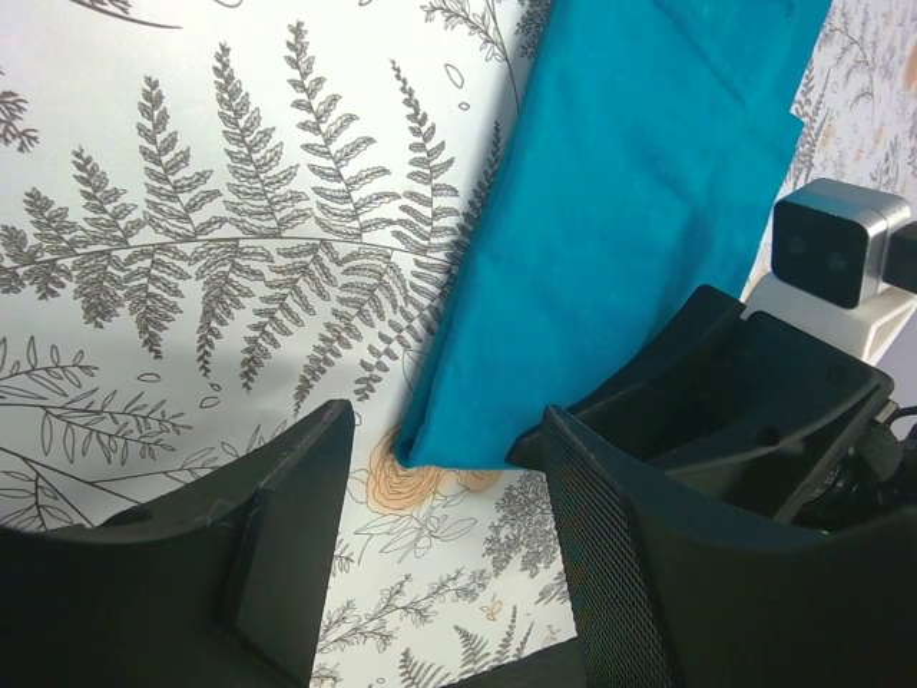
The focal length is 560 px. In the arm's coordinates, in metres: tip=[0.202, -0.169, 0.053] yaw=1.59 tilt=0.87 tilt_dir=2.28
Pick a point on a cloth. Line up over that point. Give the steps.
Cloth: pixel (648, 158)
Going straight down, the gripper lands at: (359, 373)
Gap right in the image ≈ 0.123 m
Gap up in the image ≈ 0.061 m
Image right, in the arm's axes = (cos(yaw), sin(yaw)) = (cos(1.59), sin(1.59)) = (-0.019, 1.000)
Image up, in the arm's axes = (-sin(yaw), cos(yaw)) = (-1.000, -0.019)
Move = gap right × image right + gap up × image up = 0.123 × (-0.019, 1.000) + 0.061 × (-1.000, -0.019) = (-0.063, 0.122) m
New position = tip + move = (0.202, -0.169) + (-0.063, 0.122) = (0.139, -0.047) m
Distance to move = √((-0.063)² + 0.122²) = 0.137 m
Already lined up (within 0.02 m)? 0.137 ≥ 0.02, so no
